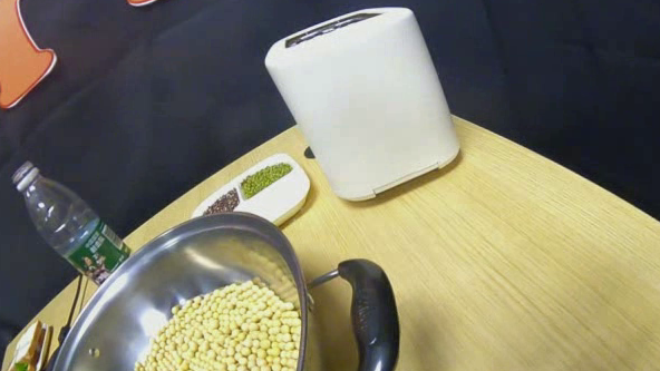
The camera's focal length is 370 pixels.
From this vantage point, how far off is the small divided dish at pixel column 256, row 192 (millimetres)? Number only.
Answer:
424
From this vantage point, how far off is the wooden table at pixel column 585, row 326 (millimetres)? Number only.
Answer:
137
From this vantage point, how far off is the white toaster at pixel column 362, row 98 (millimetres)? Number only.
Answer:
257
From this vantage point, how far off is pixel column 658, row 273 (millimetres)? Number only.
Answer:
134
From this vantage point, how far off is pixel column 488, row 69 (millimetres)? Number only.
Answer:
677
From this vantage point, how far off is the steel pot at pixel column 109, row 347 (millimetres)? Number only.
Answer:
264
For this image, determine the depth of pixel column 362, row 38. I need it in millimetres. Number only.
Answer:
234
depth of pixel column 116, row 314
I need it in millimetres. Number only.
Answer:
283
